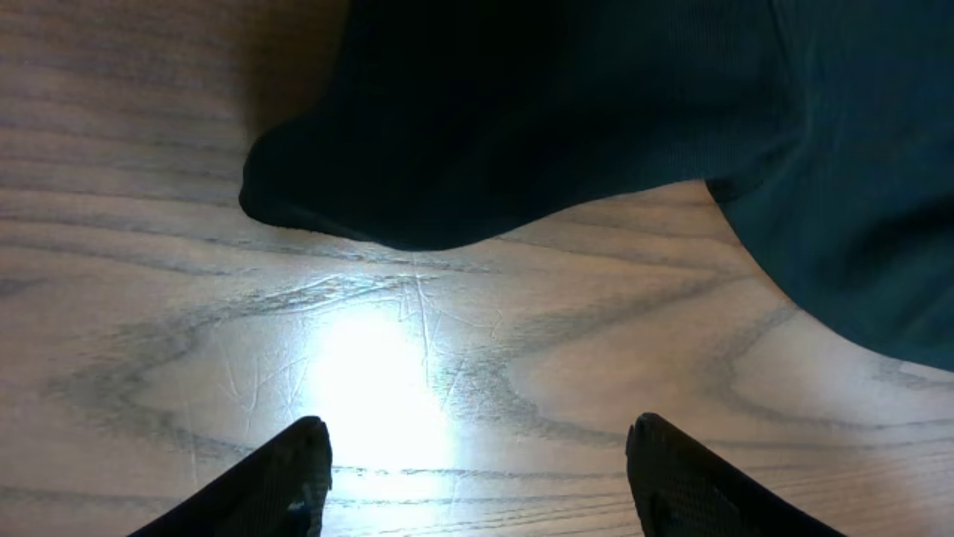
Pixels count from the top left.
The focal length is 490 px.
**Question:** Up or down relative to the camera picture to get the arm pointing at the black garment at (x=512, y=109)?
[a] up
[b] down
**Answer:** a

**Question:** What's the forward offset of the black garment at (x=512, y=109) from the fingertips along the tool axis?
[a] 3.5 cm
[b] 7.2 cm
**Answer:** b

**Question:** How much do the fingers need to go left or right to get in line with the black garment at (x=512, y=109)?
**Answer:** right by 1.0 cm

